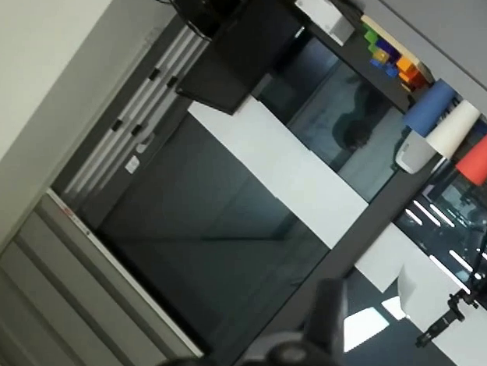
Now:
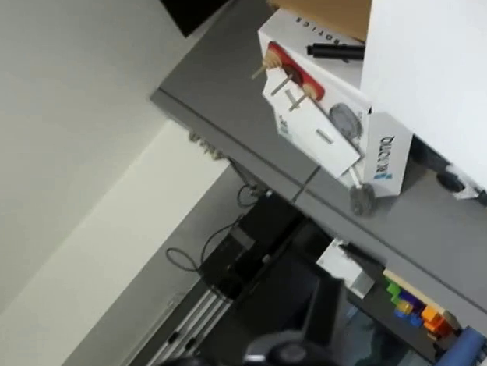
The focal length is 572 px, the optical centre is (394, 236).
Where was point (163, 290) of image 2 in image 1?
[138, 24]
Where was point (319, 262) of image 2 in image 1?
[298, 3]
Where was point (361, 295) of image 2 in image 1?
[341, 42]
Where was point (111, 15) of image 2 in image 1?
out of view
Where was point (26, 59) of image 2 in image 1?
out of view
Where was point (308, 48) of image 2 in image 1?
out of view
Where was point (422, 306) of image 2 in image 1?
[398, 55]
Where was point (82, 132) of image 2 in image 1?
out of view
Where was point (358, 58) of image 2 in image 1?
out of view
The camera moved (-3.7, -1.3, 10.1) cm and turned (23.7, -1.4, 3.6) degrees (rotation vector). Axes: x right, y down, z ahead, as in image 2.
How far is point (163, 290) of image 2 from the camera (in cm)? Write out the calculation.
Same point in image 1: (138, 24)
Lens distortion: small
With the camera's turn undone = (138, 24) rotated by (-23.7, 1.4, -3.6) degrees = (164, 285)
Disparity in y = 285 - 290 = -5 px, too small to triangulate
Depth by eye: about 242.3 cm
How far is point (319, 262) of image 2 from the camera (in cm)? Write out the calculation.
Same point in image 1: (298, 3)
Lens distortion: small
With the camera's turn undone = (298, 3) rotated by (-23.7, 1.4, -3.6) degrees = (313, 257)
Disparity in x = 313 - 319 = -6 px, too small to triangulate
Depth by eye: about 196.7 cm
